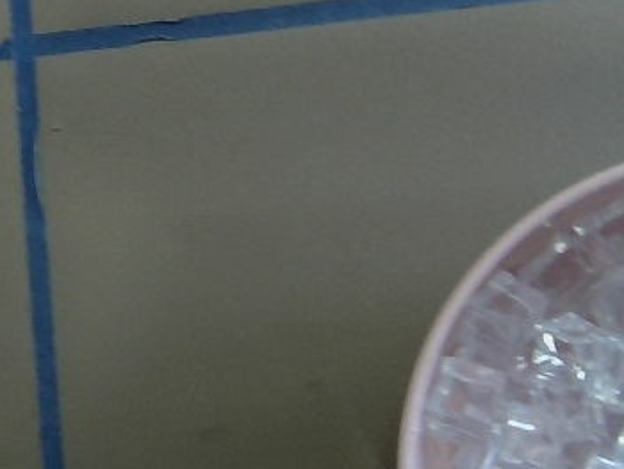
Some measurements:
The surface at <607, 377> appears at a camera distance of 29.1 cm.
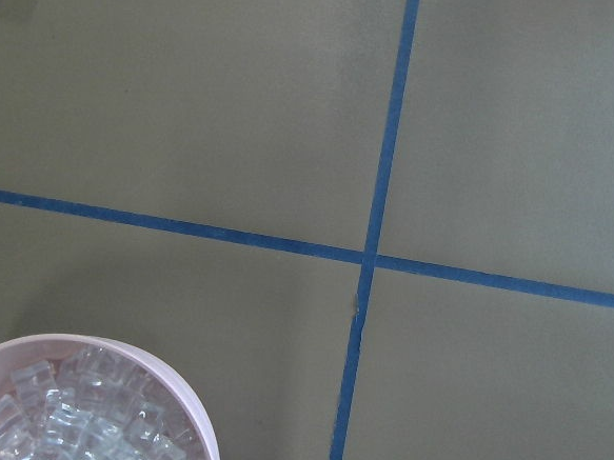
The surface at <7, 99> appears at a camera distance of 40.9 cm.
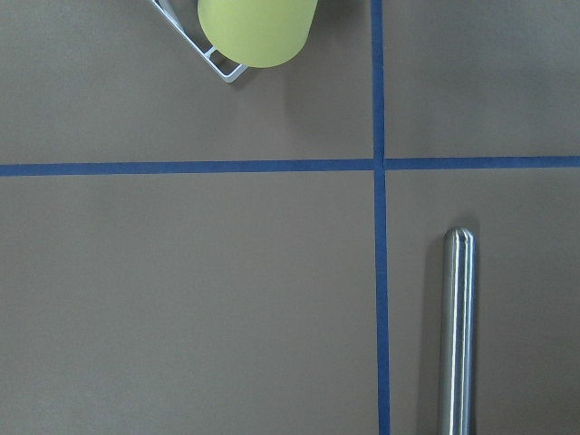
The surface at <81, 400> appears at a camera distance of 36.1 cm.
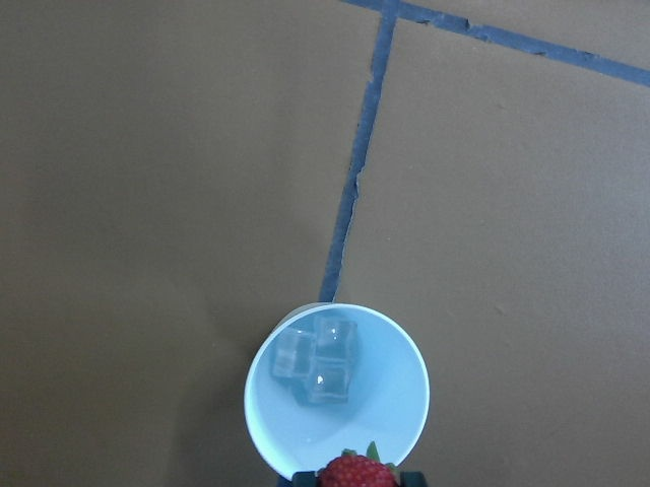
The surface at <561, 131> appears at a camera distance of 29.4 cm.
